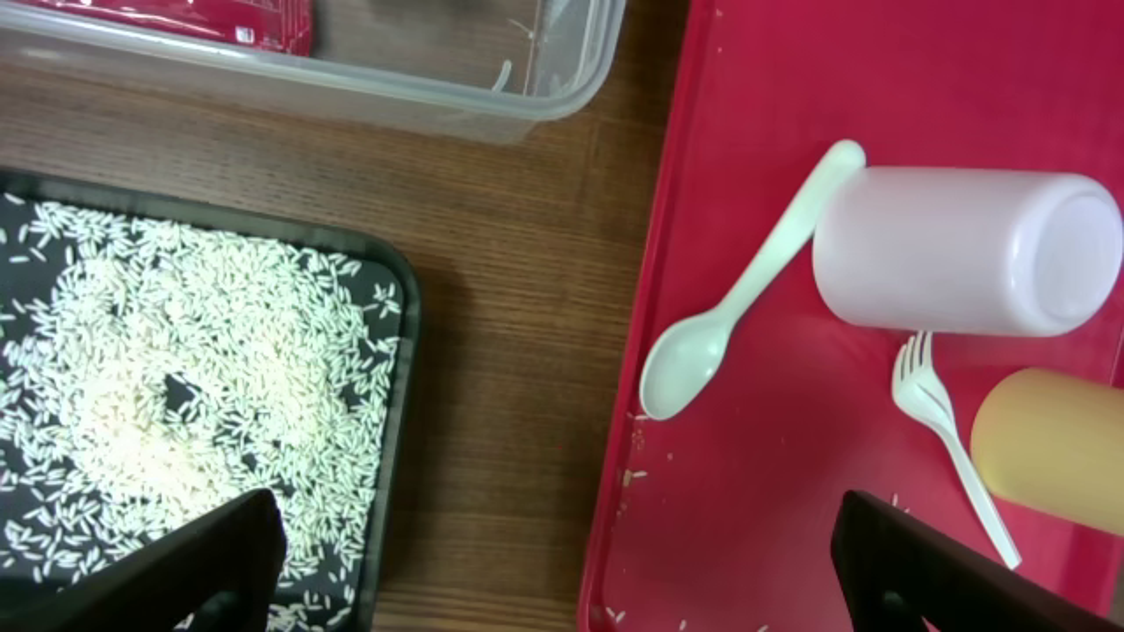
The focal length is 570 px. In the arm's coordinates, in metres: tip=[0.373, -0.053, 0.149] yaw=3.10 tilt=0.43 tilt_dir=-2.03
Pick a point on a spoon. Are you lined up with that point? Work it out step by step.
Spoon: pixel (689, 350)
Spot straight below the gripper: (496, 368)
Error right in the picture ≈ 0.087 m
Error up in the picture ≈ 0.008 m
Picture right, in the arm's axes = (cos(yaw), sin(yaw)) = (cos(3.10), sin(3.10)) = (-0.999, 0.042)
Picture up, in the arm's axes = (-sin(yaw), cos(yaw)) = (-0.042, -0.999)
Move = error right × picture right + error up × picture up = 0.087 × (-0.999, 0.042) + 0.008 × (-0.042, -0.999) = (-0.087, -0.004) m
Target = tip + move = (0.373, -0.053) + (-0.087, -0.004) = (0.286, -0.057) m
Distance to move = √((-0.087)² + (-0.004)²) = 0.087 m
Lined up (within 0.02 m)? 0.087 ≥ 0.02, so no
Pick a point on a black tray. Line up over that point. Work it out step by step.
Black tray: pixel (37, 186)
Spot straight below the gripper: (496, 368)
Error right in the picture ≈ -0.171 m
Error up in the picture ≈ 0.073 m
Picture right, in the arm's axes = (cos(yaw), sin(yaw)) = (cos(3.10), sin(3.10)) = (-0.999, 0.042)
Picture up, in the arm's axes = (-sin(yaw), cos(yaw)) = (-0.042, -0.999)
Move = error right × picture right + error up × picture up = -0.171 × (-0.999, 0.042) + 0.073 × (-0.042, -0.999) = (0.168, -0.080) m
Target = tip + move = (0.373, -0.053) + (0.168, -0.080) = (0.541, -0.133) m
Distance to move = √(0.168² + (-0.080)²) = 0.186 m
Lined up before moving (within 0.02 m)? 0.186 ≥ 0.02, so no
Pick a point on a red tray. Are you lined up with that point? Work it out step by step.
Red tray: pixel (961, 85)
Spot straight below the gripper: (496, 368)
Error right in the picture ≈ 0.230 m
Error up in the picture ≈ 0.139 m
Picture right, in the arm's axes = (cos(yaw), sin(yaw)) = (cos(3.10), sin(3.10)) = (-0.999, 0.042)
Picture up, in the arm's axes = (-sin(yaw), cos(yaw)) = (-0.042, -0.999)
Move = error right × picture right + error up × picture up = 0.230 × (-0.999, 0.042) + 0.139 × (-0.042, -0.999) = (-0.236, -0.129) m
Target = tip + move = (0.373, -0.053) + (-0.236, -0.129) = (0.137, -0.182) m
Distance to move = √((-0.236)² + (-0.129)²) = 0.269 m
Lined up (within 0.02 m)? 0.269 ≥ 0.02, so no
